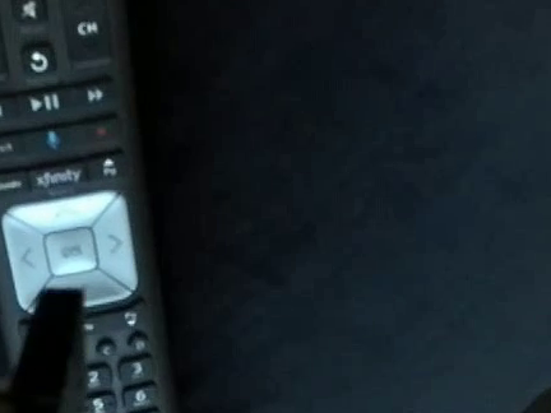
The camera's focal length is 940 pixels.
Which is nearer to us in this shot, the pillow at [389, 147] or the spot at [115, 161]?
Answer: the spot at [115, 161]
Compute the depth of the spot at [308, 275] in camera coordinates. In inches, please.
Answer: 11.7 inches
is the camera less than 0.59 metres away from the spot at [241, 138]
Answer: yep
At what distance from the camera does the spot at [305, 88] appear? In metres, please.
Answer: 0.268 metres
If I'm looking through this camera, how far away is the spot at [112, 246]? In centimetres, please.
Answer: 25.4 centimetres
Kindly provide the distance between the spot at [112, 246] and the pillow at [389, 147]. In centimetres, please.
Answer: 9.0 centimetres
